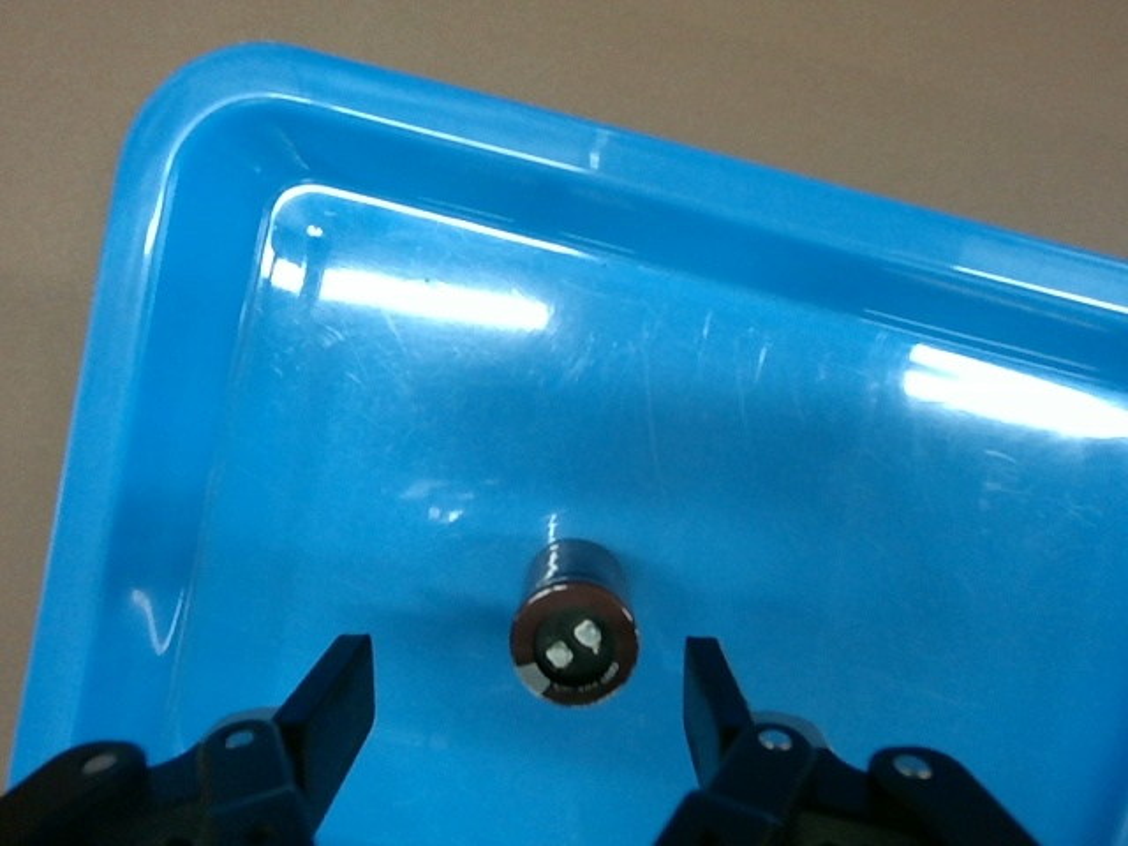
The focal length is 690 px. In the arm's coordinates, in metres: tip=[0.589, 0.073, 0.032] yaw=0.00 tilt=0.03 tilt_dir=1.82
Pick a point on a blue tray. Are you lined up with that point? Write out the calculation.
Blue tray: at (420, 330)
Where the gripper would land: (526, 688)
Error right in the picture ≈ -0.031 m
Error up in the picture ≈ 0.089 m
Picture right, in the arm's axes = (cos(yaw), sin(yaw)) = (cos(0.00), sin(0.00)) = (1.000, 0.000)
Picture up, in the arm's axes = (-sin(yaw), cos(yaw)) = (0.000, 1.000)
Move = error right × picture right + error up × picture up = -0.031 × (1.000, 0.000) + 0.089 × (0.000, 1.000) = (-0.031, 0.089) m
Goal = tip + move = (0.589, 0.073) + (-0.031, 0.089) = (0.558, 0.162) m
Length of the move = √((-0.031)² + 0.089²) = 0.094 m
Lined up (within 0.02 m)? 0.094 ≥ 0.02, so no
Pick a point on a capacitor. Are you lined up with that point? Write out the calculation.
Capacitor: at (573, 635)
Where the gripper would land: (526, 688)
Error right in the picture ≈ 0.011 m
Error up in the picture ≈ 0.016 m
Picture right, in the arm's axes = (cos(yaw), sin(yaw)) = (cos(0.00), sin(0.00)) = (1.000, 0.000)
Picture up, in the arm's axes = (-sin(yaw), cos(yaw)) = (0.000, 1.000)
Move = error right × picture right + error up × picture up = 0.011 × (1.000, 0.000) + 0.016 × (0.000, 1.000) = (0.011, 0.016) m
Goal = tip + move = (0.589, 0.073) + (0.011, 0.016) = (0.600, 0.089) m
Length of the move = √(0.011² + 0.016²) = 0.019 m
Lined up (within 0.02 m)? 0.019 < 0.02, so yes
